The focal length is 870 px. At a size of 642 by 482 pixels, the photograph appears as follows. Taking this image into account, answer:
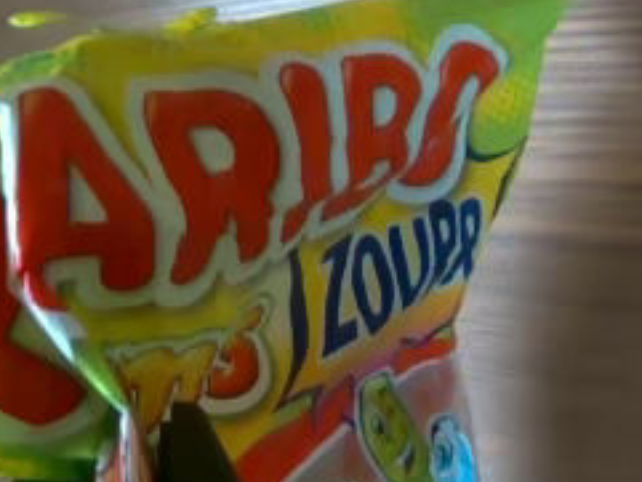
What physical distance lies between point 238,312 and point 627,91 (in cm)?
10.8

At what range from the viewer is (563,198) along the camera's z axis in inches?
7.16

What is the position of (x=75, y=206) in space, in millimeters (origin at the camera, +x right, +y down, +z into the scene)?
(-21, -3, 73)

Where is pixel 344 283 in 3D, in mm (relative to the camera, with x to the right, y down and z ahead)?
(2, 5, 110)

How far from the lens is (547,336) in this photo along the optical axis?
189 millimetres

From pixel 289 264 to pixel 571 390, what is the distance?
0.349 feet

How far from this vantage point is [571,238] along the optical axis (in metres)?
0.183

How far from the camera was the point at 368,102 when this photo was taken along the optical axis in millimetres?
105

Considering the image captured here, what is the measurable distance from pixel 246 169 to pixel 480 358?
12.0 cm

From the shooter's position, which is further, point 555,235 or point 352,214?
point 555,235

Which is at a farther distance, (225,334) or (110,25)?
(110,25)

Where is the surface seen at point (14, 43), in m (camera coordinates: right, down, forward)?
(-0.095, -0.061, 0.254)

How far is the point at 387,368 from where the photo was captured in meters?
0.124

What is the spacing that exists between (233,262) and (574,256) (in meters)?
0.111

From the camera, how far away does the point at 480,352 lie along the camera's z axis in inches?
7.75

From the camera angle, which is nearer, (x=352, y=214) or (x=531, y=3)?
(x=352, y=214)

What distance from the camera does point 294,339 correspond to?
4.06 inches

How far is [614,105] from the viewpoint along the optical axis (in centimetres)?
17.4

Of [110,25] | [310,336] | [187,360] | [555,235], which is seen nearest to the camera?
[187,360]

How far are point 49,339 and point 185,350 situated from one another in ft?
0.050

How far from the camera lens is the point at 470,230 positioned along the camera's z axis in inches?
5.41

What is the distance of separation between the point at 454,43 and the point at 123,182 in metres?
0.062

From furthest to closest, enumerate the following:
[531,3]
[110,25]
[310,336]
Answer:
[110,25] → [531,3] → [310,336]
